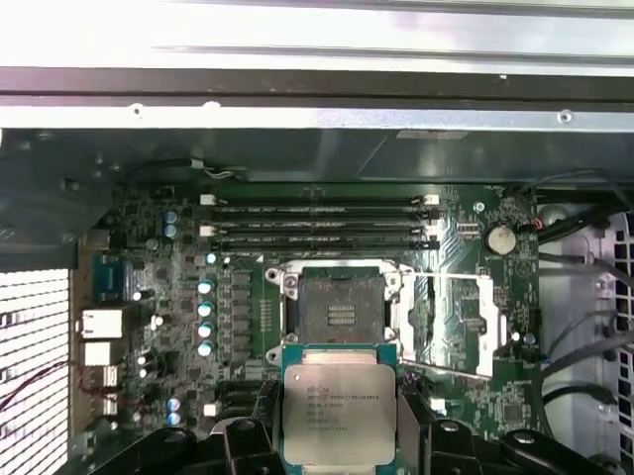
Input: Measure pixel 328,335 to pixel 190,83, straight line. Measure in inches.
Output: 7.6
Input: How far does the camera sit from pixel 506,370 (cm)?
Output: 27.7
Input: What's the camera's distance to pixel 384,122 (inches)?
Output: 4.9
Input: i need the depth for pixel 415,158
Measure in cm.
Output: 21.0
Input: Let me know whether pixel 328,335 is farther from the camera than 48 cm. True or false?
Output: False
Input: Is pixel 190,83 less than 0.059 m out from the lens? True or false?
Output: False
